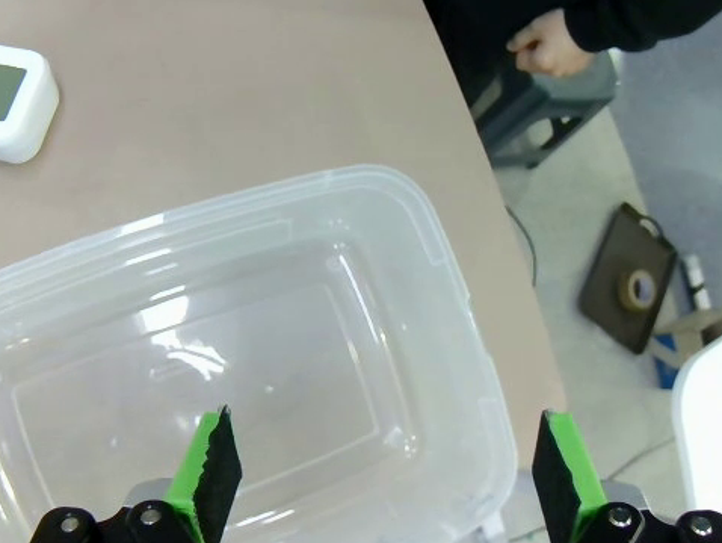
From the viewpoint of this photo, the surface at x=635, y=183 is 62 inches away.
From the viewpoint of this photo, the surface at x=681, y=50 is 71 inches away.
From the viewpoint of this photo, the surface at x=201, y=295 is 14 inches away.
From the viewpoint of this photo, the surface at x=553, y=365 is 16 inches away.
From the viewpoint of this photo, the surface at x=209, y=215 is 10 inches away.
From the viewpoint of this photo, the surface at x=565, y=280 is 57 inches away.
